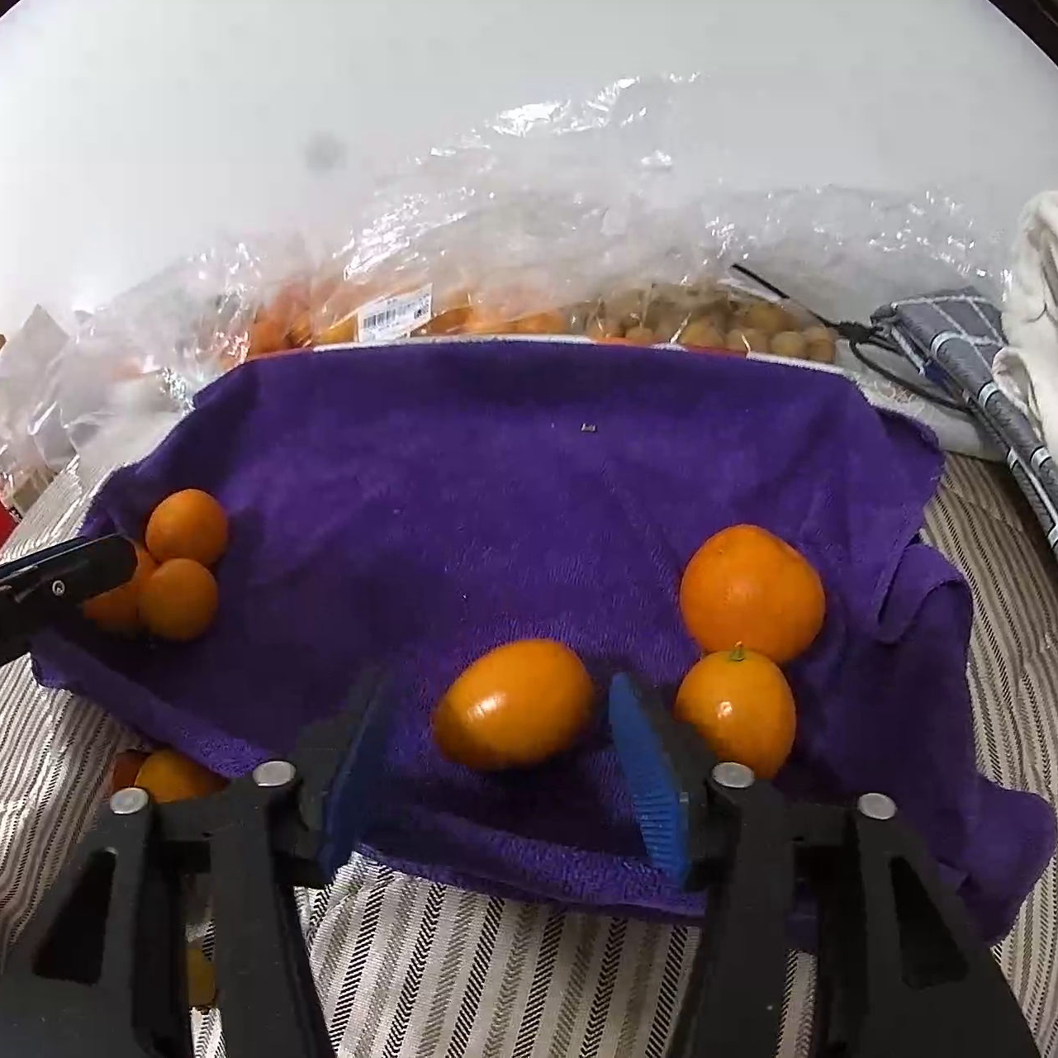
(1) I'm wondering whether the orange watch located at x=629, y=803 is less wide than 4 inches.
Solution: can't see any orange watch
(2) Where in the image can you see the purple towel?
Solution: x=535, y=497
